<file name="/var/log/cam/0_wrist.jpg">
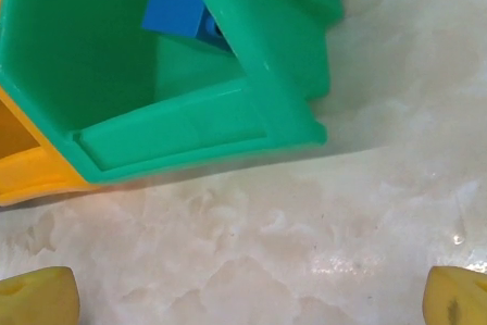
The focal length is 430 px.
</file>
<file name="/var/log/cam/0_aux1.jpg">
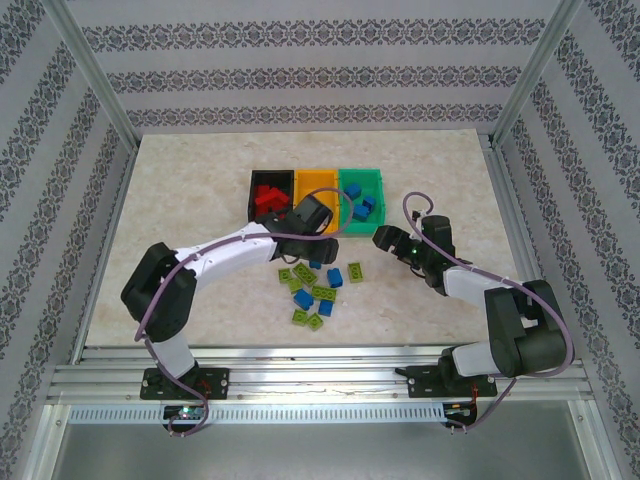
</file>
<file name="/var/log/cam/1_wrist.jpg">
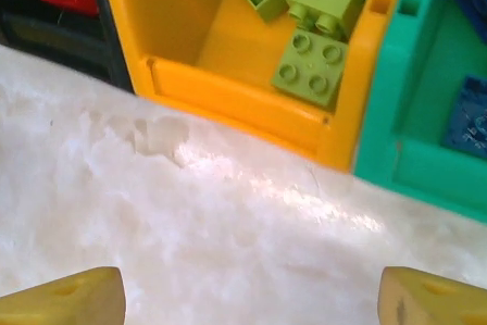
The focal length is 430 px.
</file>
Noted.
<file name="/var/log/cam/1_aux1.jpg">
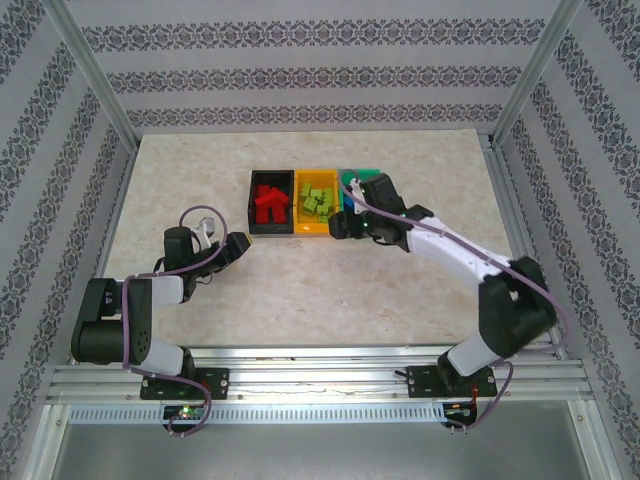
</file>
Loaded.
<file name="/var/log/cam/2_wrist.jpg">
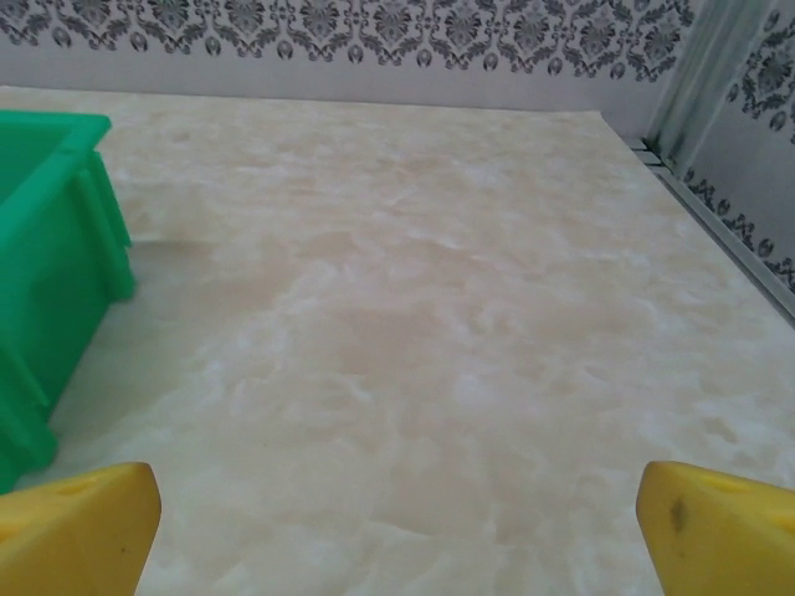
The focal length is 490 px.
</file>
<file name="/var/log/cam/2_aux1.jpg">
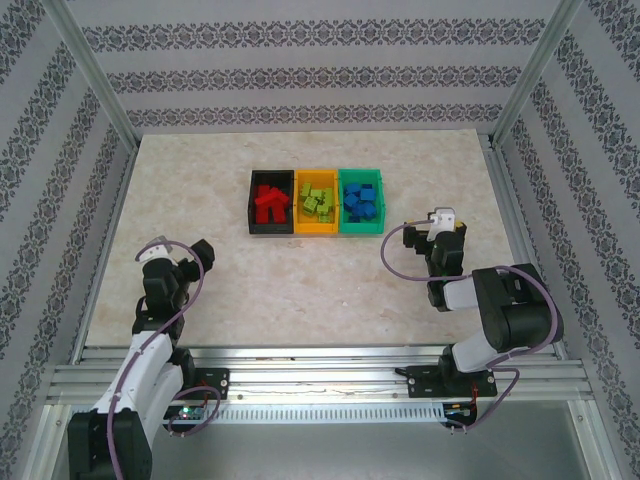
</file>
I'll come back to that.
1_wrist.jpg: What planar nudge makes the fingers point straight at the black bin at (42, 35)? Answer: Just 12.2 centimeters to the left and 1.2 centimeters up.
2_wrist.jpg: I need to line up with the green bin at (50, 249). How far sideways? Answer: Best guess: 12.9 centimeters to the left.
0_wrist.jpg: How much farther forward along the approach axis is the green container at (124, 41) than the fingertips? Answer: 14.5 centimeters along the approach axis.
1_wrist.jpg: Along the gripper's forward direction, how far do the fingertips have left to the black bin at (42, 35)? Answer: 18.2 centimeters in the pointing direction.
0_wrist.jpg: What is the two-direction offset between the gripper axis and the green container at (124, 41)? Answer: 6.3 centimeters to the left and 1.8 centimeters up in the end effector's frame.
